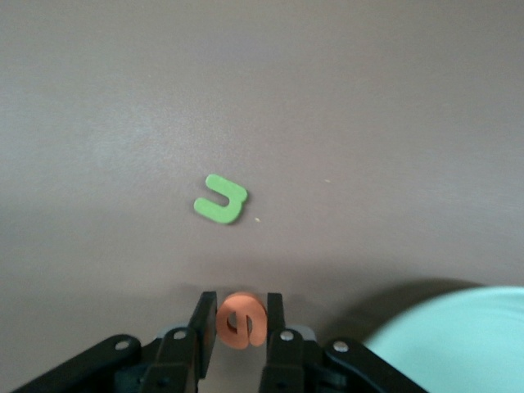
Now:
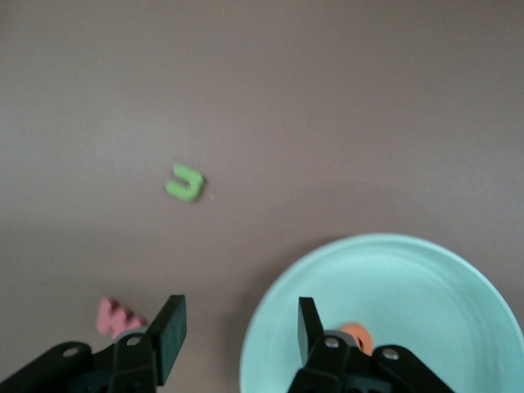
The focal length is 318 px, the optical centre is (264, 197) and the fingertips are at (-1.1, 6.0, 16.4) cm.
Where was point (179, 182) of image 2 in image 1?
[213, 197]
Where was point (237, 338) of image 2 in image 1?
out of view
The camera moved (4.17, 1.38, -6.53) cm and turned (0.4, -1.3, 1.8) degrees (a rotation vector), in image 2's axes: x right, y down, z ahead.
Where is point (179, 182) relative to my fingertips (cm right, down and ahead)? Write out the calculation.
Same point in image 1: (213, 197)
Lens distortion: small
Corrected for the turn = (213, 197) rotated by (-0.4, 1.3, -1.8) degrees = (220, 201)
Shift in x = 220 − 179 = 41 px
Pixels from centre = 220 − 264 = -44 px
Depth = (focal length × move right − pixels from centre × move ahead) ÷ shift = (318 × 4.17 − (-44) × (-6.53)) ÷ 41 = (1326.06 − 287.32) ÷ 41 = 1038.74 ÷ 41 = 25.3 cm
Right of the camera = (x − centre x) × depth ÷ focal length = (179 − 264) × 25.3 ÷ 318 = -6.8 cm
Down from the camera = (y − centre y) × depth ÷ focal length = (182 − 197) × 25.3 ÷ 318 = -1.2 cm
Offset = (right, down, depth) − fingertips = (-6.8, -1.2, 25.3) − (-1.1, 6.0, 16.4) = (-5.7, -7.2, 8.9) cm
Would the fingertips close on that exact spot? no
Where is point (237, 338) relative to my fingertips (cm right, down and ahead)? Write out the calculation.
Same point in image 1: out of view, so can't triangulate
Depth by eye ≈ 24.5 cm
Right of the camera = (x − centre x) × depth ÷ focal length = (237 − 264) × 24.5 ÷ 318 = -2.1 cm
Down from the camera = (y − centre y) × depth ÷ focal length = (338 − 197) × 24.5 ÷ 318 = 10.9 cm
Offset = (right, down, depth) − fingertips = (-2.1, 10.9, 24.5) − (-1.1, 6.0, 16.4) = (-1.0, 4.9, 8.1) cm
Would the fingertips close on that exact spot? no
